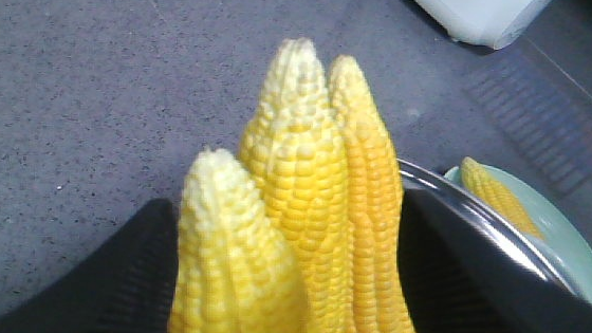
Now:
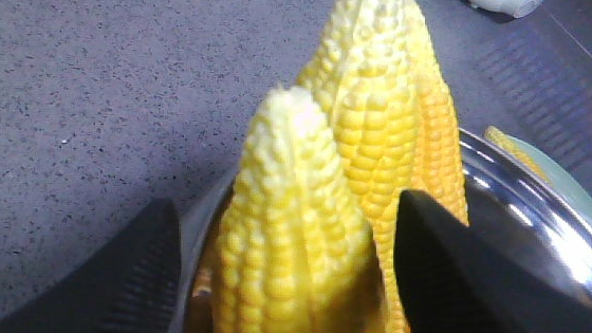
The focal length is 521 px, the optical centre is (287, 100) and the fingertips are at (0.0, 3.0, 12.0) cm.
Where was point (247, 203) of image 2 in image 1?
[185, 244]
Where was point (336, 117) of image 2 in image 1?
[272, 167]
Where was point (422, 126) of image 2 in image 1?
[363, 167]
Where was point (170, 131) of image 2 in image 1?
[158, 174]
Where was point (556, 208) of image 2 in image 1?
[498, 227]
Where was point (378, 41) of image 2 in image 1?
[302, 103]
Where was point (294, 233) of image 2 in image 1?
[222, 267]
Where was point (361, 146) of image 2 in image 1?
[294, 190]
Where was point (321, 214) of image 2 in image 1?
[245, 250]
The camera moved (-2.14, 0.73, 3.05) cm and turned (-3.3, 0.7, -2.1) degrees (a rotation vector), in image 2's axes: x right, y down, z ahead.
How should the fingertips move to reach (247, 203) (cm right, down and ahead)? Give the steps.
Match in image 1: (185, 244)
Lens distortion: small
Corrected for the turn = (185, 244) rotated by (3.3, -0.7, 2.1) degrees = (175, 209)
Shift in x = 175 - 247 = -72 px
Pixels from centre = 175 - 287 = -112 px
Depth = (focal length * move right - pixels from centre * move ahead) / shift = (521 * (-2.14) - (-112) * 3.05) / (-72) = (-1114.94 - (-341.6)) / (-72) = -773.34 / (-72) = 10.7 cm
Right of the camera = (x - centre x) * depth / focal length = (247 - 287) * 10.7 / 521 = -0.8 cm
Down from the camera = (y - centre y) * depth / focal length = (203 - 100) * 10.7 / 521 = 2.1 cm
From the fingertips = (right, down, depth) - fingertips = (-0.8, 2.1, 10.7) - (0.0, 3.0, 12.0) = (-0.8, -0.9, -1.3) cm
Would the fingertips close on that exact spot? maybe
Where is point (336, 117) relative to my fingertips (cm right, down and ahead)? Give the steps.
Match in image 1: (272, 167)
Lens distortion: small
Corrected for the turn = (272, 167) rotated by (3.3, -0.7, 2.1) degrees = (264, 136)
Shift in x = 264 - 336 = -72 px
Pixels from centre = 264 - 287 = -23 px
Depth = (focal length * move right - pixels from centre * move ahead) / shift = (521 * (-2.14) - (-23) * 3.05) / (-72) = (-1114.94 - (-70.15)) / (-72) = -1044.79 / (-72) = 14.5 cm
Right of the camera = (x - centre x) * depth / focal length = (336 - 287) * 14.5 / 521 = 1.4 cm
Down from the camera = (y - centre y) * depth / focal length = (117 - 100) * 14.5 / 521 = 0.5 cm
From the fingertips = (right, down, depth) - fingertips = (1.4, 0.5, 14.5) - (0.0, 3.0, 12.0) = (1.4, -2.5, 2.5) cm
Would the fingertips close on that exact spot? no
